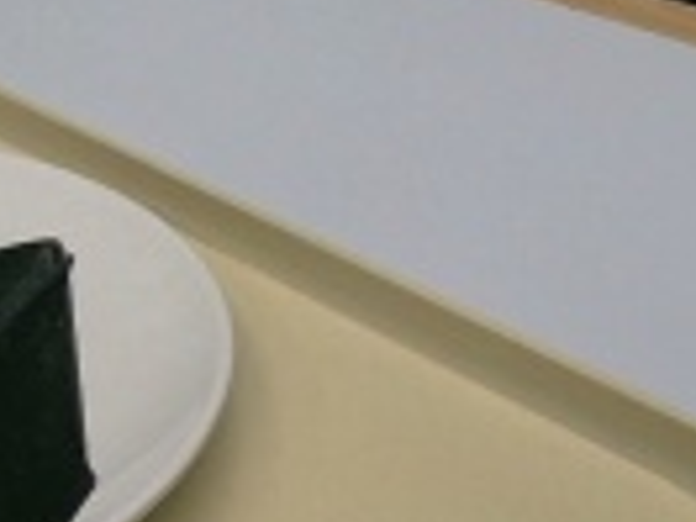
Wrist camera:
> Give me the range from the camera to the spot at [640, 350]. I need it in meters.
The depth is 0.290 meters.
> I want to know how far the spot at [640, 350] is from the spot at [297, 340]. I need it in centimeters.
It comes to 8.8 centimeters.
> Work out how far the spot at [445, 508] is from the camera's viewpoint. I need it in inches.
9.4 inches from the camera.
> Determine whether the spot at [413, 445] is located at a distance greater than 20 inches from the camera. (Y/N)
N
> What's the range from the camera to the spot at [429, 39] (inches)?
It's roughly 17.6 inches from the lens.
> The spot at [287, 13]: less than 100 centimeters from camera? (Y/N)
Y
